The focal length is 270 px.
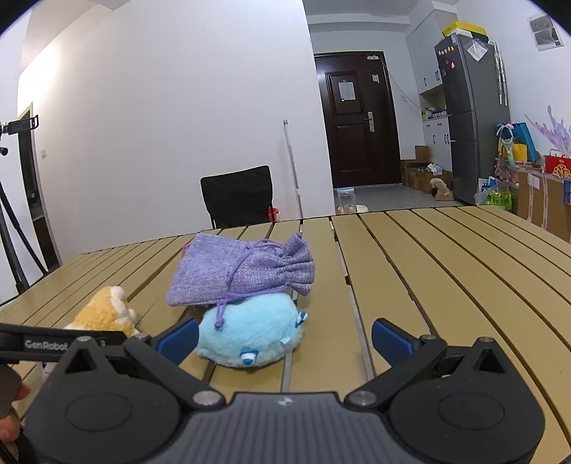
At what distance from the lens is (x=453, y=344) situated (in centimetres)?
16.5

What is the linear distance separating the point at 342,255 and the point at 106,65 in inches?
95.33

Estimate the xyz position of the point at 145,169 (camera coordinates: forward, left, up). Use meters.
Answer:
(1.678, 1.045, 0.655)

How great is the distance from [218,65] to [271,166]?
819 mm

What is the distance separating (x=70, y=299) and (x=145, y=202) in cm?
166.1

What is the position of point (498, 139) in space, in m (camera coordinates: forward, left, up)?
(1.702, -1.976, 1.110)

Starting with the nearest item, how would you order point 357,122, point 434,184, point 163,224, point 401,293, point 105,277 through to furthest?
point 401,293 < point 105,277 < point 163,224 < point 434,184 < point 357,122

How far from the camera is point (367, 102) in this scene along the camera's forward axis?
3.280 metres

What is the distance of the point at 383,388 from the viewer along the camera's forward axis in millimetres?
60

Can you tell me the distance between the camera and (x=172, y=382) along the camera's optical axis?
62mm

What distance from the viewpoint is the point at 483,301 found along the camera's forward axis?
0.200 metres

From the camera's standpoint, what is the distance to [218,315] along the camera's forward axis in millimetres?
184

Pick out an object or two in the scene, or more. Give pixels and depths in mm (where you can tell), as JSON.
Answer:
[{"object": "yellow plush", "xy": [104, 314], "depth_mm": 178}, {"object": "tripod", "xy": [14, 221]}, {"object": "blue plush", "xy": [249, 332], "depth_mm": 173}, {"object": "purple bag", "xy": [242, 271], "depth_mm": 217}, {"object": "fridge", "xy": [470, 118], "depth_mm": 1745}]

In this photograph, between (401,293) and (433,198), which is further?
(433,198)

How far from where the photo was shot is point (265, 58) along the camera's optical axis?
135.0cm

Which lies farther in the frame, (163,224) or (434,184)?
(434,184)

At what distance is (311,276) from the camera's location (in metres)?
0.225

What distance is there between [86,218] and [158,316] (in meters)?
2.337
